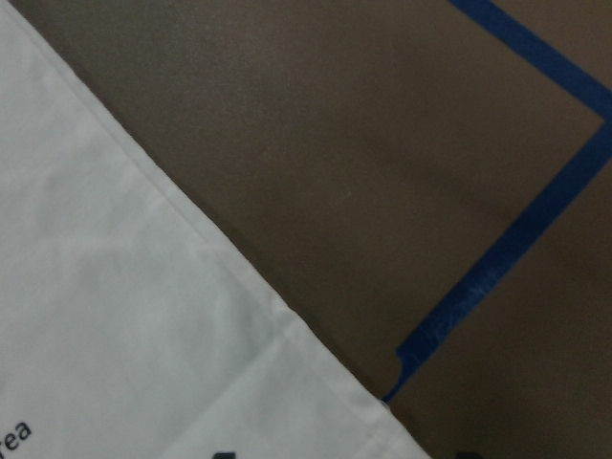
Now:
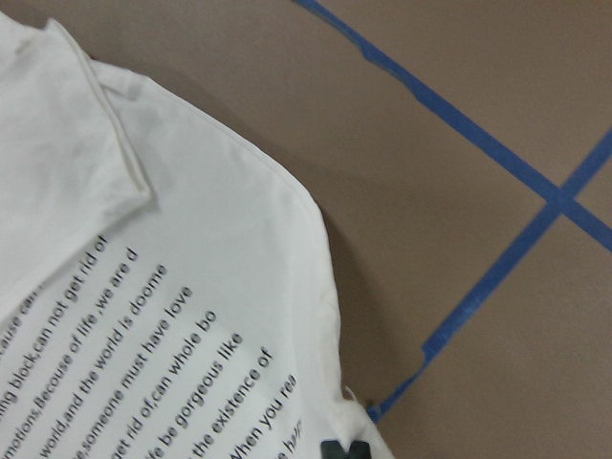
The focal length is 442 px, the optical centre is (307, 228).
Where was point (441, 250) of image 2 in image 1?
[435, 191]
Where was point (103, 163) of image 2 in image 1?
out of view
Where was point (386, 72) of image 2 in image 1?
out of view
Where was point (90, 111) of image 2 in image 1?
out of view
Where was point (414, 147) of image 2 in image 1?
[399, 34]
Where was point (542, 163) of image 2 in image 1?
[596, 64]
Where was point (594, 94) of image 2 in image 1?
out of view
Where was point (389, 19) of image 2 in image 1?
out of view
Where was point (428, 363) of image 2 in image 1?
[408, 379]
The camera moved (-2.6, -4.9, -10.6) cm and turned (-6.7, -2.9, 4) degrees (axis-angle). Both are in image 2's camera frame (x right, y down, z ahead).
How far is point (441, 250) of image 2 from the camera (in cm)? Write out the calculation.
In image 1: (435, 191)
Lens distortion: small
With the camera's turn undone = (435, 191) rotated by (6.7, 2.9, -4) degrees = (457, 127)
Disparity in y = 127 - 250 = -123 px
Pixels from centre = 127 - 228 = -101 px
Depth = (focal length * move down - pixels from centre * move ahead) / disparity = (442 * (-4.9) - (-101) * (-10.6)) / (-123) = (-2165.8 - 1070.6) / (-123) = -3236.4 / (-123) = 26.3 cm
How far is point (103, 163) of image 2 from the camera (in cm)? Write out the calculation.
In image 1: out of view, so can't triangulate
Depth ≈ 29.9 cm
